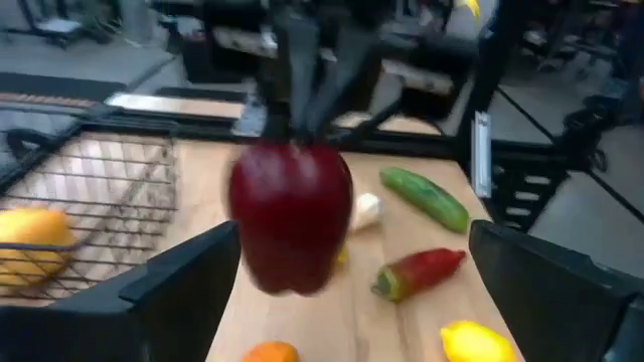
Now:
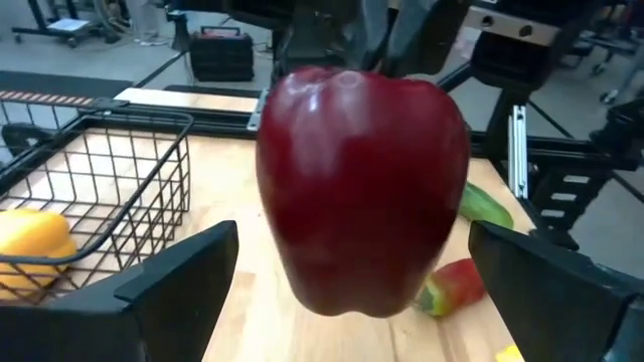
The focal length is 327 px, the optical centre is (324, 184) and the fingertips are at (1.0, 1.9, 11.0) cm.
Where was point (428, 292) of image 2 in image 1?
[386, 280]
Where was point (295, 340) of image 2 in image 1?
[270, 316]
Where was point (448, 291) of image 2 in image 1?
[404, 279]
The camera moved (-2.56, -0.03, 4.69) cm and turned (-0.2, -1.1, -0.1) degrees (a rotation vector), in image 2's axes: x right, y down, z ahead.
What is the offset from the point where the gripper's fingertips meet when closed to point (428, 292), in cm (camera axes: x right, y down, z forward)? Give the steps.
Same point in image 1: (386, 280)
Lens distortion: small
Without the rotation = (386, 280) rotated by (0.2, 1.1, 0.1) degrees = (392, 279)
Parallax in x = 392 - 428 = -36 px
Pixels from centre = 392 - 324 = 68 px
Depth = (focal length · move right - pixels from centre · move ahead) / parallax = (327 · (-2.56) - 68 · 4.69) / (-36) = (-837.12 - 318.92) / (-36) = -1156.04 / (-36) = 32.1 cm
Right of the camera = (x - centre x) · depth / focal length = (428 - 324) · 32.1 / 327 = 10.2 cm
Down from the camera = (y - centre y) · depth / focal length = (292 - 184) · 32.1 / 327 = 10.6 cm
From the fingertips = (right, down, depth) - fingertips = (10.2, 10.6, 32.1) - (1.0, 1.9, 11.0) = (9.2, 8.7, 21.1) cm
Between the fingers? no
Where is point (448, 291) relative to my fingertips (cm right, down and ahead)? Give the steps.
Same point in image 1: (404, 279)
Lens distortion: small
Without the rotation = (404, 279) rotated by (0.2, 1.1, 0.1) degrees = (410, 278)
Parallax in x = 410 - 448 = -38 px
Pixels from centre = 410 - 324 = 86 px
Depth = (focal length · move right - pixels from centre · move ahead) / parallax = (327 · (-2.56) - 86 · 4.69) / (-38) = (-837.12 - 403.34) / (-38) = -1240.46 / (-38) = 32.6 cm
Right of the camera = (x - centre x) · depth / focal length = (448 - 324) · 32.6 / 327 = 12.4 cm
Down from the camera = (y - centre y) · depth / focal length = (291 - 184) · 32.6 / 327 = 10.7 cm
From the fingertips = (right, down, depth) - fingertips = (12.4, 10.7, 32.6) - (1.0, 1.9, 11.0) = (11.4, 8.8, 21.6) cm
Between the fingers? no
